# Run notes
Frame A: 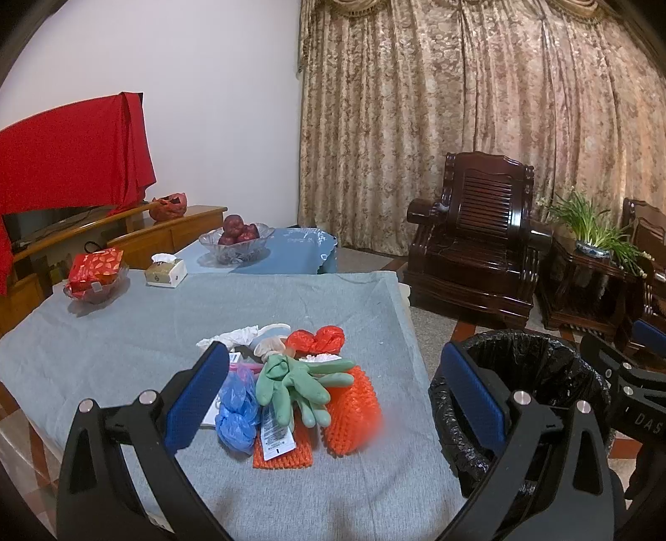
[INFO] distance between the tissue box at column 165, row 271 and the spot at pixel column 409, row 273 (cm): 125.6
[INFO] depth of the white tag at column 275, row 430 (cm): 24.7
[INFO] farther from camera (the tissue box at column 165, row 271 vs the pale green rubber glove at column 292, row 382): tissue box
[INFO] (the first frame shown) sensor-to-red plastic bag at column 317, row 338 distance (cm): 38.8
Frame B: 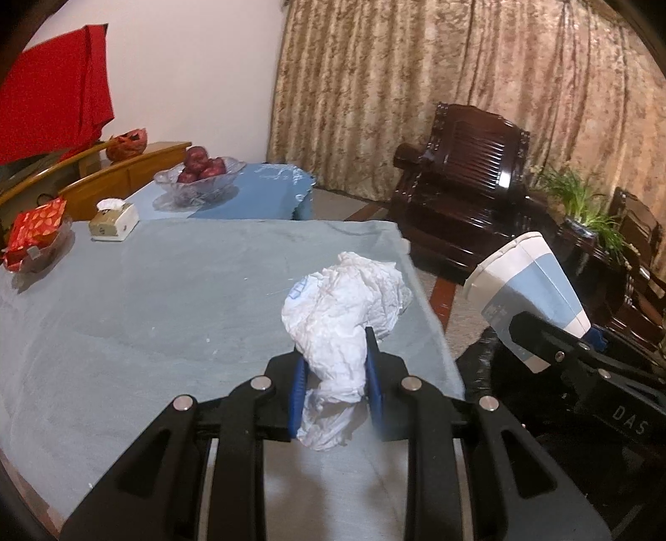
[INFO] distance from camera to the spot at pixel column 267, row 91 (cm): 200.1
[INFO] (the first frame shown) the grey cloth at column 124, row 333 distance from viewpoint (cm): 42.8
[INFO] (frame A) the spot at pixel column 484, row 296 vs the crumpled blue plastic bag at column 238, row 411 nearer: crumpled blue plastic bag at column 238, row 411
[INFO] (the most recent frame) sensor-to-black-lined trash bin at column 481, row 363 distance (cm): 25.5
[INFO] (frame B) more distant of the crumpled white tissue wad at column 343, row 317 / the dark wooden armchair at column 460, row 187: dark wooden armchair
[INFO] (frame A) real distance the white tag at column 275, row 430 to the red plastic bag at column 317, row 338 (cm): 16.6
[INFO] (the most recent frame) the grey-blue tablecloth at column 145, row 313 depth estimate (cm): 29.8
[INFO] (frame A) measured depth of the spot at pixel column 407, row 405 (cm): 30.5
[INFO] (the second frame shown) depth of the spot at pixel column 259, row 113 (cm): 205.3
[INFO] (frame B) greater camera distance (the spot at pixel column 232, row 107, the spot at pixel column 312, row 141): spot at pixel column 312, row 141
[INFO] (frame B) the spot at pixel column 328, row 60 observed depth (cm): 170.7
